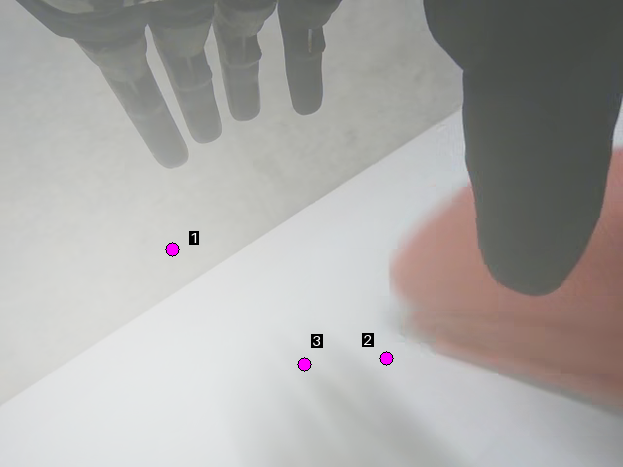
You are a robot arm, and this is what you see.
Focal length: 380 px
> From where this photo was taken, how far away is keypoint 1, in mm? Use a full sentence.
Keypoint 1 has a depth from the camera of 632 mm.
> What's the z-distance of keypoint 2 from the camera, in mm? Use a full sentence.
The distance between the lens and keypoint 2 is 275 mm.
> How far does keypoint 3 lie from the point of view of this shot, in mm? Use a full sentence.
From the viewpoint of this photo, keypoint 3 is 312 mm away.
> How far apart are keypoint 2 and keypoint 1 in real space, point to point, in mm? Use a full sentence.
As the crow flies, keypoint 2 to keypoint 1 is 462 mm.
